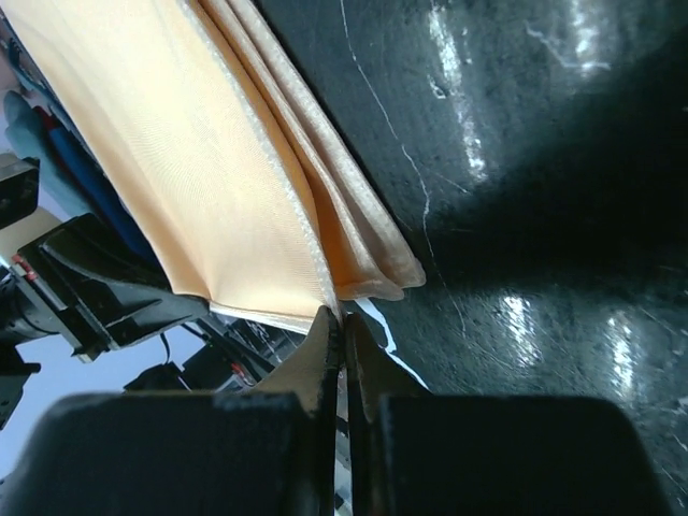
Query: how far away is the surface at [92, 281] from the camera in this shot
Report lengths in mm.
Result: 314mm
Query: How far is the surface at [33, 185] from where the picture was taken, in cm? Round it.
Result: 30cm
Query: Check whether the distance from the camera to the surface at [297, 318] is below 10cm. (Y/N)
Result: N
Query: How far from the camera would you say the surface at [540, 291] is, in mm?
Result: 94mm
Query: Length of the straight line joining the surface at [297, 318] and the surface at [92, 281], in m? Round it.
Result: 0.21m
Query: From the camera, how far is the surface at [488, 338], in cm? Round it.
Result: 12cm
